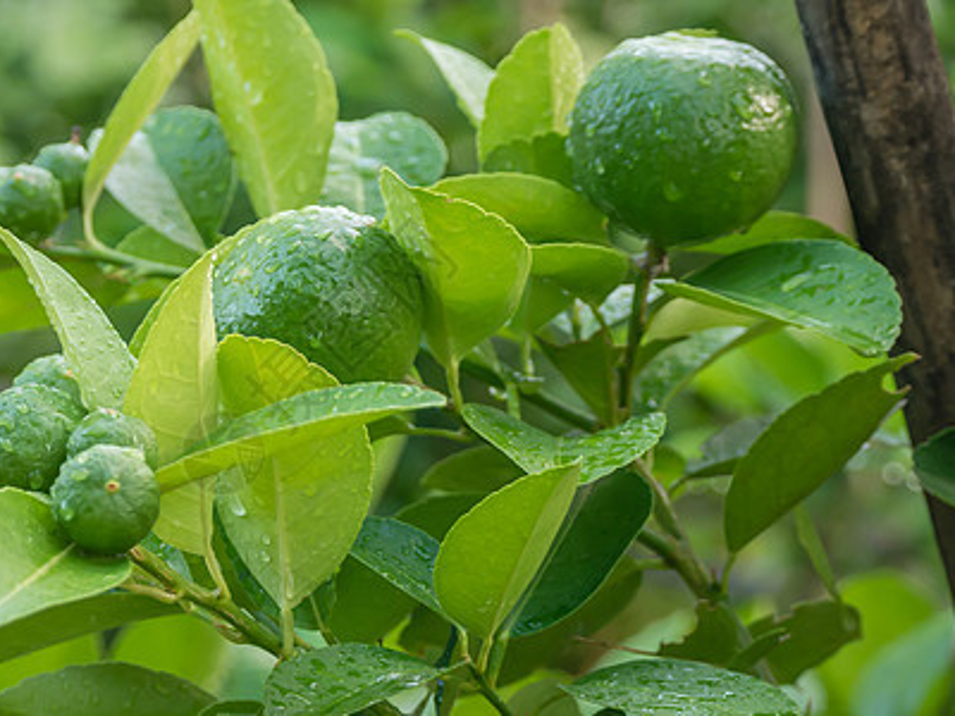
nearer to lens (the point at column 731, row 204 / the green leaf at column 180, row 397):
the green leaf at column 180, row 397
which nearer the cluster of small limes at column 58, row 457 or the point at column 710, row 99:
the cluster of small limes at column 58, row 457
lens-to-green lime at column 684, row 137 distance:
45.1 centimeters
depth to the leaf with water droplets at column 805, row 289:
45.0 centimeters
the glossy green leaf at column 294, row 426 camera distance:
35.7 centimeters
